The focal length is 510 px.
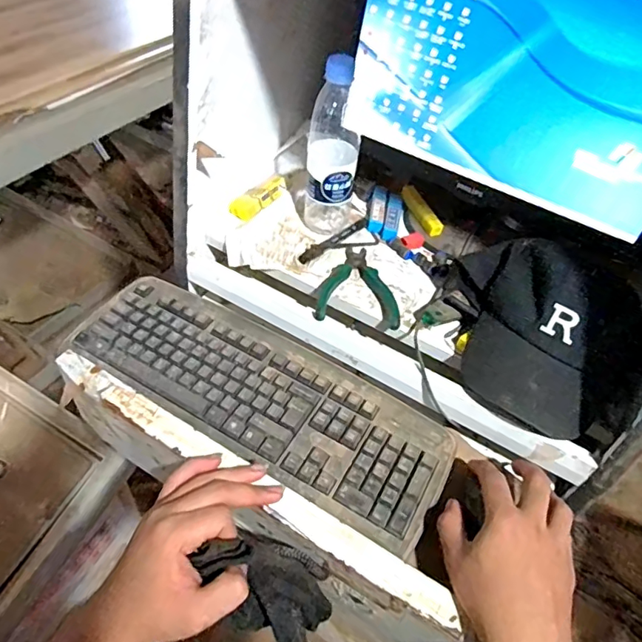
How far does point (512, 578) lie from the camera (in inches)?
15.49

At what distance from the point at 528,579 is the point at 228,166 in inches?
22.14

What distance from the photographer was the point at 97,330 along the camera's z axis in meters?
0.60

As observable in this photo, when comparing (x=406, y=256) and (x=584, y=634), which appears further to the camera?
(x=584, y=634)

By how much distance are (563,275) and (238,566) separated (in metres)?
0.42

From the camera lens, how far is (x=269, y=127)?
28.09 inches

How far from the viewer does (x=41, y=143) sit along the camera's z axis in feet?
4.37

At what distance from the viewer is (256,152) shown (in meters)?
0.72

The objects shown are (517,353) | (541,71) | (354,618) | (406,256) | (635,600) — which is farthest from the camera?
(635,600)

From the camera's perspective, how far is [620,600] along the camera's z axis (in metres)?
1.50

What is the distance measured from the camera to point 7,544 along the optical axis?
2.438 feet

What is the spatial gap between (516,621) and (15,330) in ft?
6.57

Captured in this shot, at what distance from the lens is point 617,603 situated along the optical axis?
1.50 metres

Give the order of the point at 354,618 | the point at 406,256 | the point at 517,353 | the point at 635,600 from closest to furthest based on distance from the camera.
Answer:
the point at 517,353 → the point at 406,256 → the point at 354,618 → the point at 635,600

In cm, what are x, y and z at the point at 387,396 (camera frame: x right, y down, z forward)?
(7.7, 8.7, 58.7)

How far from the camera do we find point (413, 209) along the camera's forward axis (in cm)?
73.9

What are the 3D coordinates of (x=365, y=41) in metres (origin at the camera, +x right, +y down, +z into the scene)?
(0.057, -0.356, 0.648)

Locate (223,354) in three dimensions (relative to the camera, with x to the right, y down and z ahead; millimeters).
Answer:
(-114, 40, 597)

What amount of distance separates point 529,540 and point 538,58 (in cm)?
50.5

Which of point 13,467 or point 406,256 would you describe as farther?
point 13,467

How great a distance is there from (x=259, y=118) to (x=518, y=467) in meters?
0.54

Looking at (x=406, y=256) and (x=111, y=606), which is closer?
(x=111, y=606)

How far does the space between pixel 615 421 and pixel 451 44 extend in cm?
46.1
